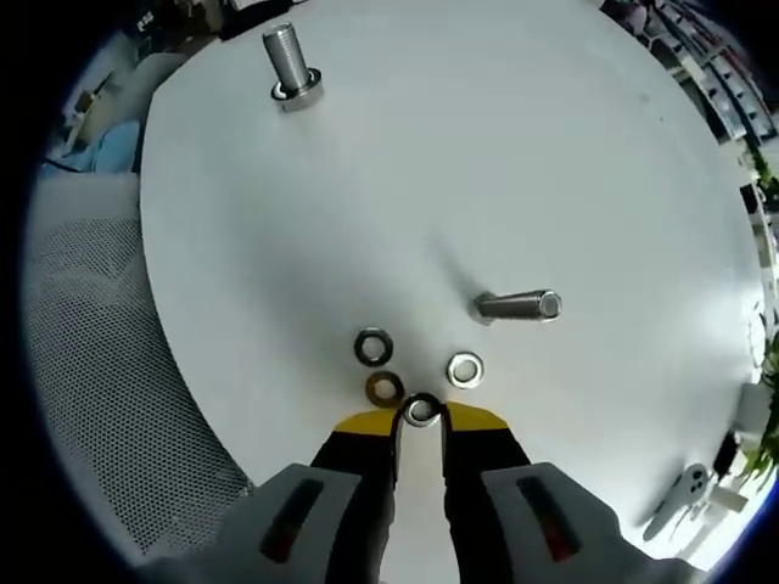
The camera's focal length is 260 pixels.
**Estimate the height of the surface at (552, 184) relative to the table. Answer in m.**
About 0.000 meters

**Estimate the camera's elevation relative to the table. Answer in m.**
About 0.123 meters

